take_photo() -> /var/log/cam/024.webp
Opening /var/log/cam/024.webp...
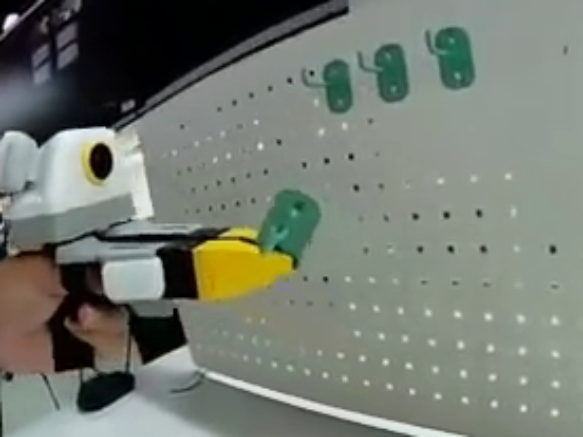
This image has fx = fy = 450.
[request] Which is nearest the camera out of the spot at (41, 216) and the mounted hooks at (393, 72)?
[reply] The spot at (41, 216)
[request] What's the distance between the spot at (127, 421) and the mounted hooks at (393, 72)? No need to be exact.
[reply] 51 cm
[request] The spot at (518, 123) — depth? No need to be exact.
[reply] 26 cm
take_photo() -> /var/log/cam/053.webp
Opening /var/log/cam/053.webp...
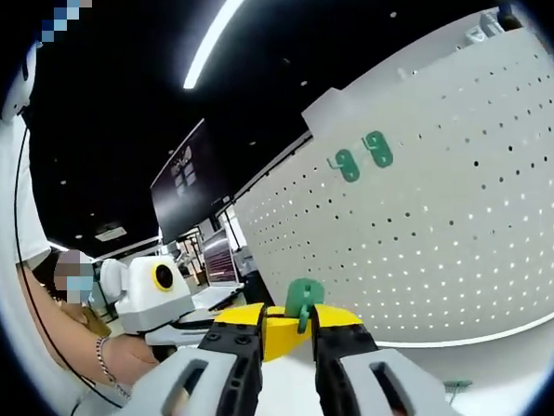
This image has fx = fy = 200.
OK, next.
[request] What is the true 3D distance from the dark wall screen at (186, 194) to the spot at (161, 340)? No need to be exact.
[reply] 76 cm
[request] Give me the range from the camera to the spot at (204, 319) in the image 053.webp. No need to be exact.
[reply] 15 cm
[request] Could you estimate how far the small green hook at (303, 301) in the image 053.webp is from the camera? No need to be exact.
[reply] 12 cm
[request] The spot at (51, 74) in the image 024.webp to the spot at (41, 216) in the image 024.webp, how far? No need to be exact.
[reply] 74 cm
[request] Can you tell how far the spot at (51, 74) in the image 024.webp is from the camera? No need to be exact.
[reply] 80 cm
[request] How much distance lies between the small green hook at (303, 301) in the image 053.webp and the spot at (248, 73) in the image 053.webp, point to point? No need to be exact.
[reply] 272 cm
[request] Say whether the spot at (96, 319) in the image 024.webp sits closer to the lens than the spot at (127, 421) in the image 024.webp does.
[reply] Yes
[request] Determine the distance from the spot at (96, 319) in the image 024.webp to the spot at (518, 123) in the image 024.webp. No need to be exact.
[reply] 29 cm
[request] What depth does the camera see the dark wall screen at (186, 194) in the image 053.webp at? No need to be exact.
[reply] 78 cm
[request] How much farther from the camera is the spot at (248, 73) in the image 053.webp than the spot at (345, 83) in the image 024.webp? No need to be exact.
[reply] 177 cm
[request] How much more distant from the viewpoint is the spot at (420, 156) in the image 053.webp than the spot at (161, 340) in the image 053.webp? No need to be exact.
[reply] 7 cm
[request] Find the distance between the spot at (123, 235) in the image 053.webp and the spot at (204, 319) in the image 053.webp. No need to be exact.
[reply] 631 cm
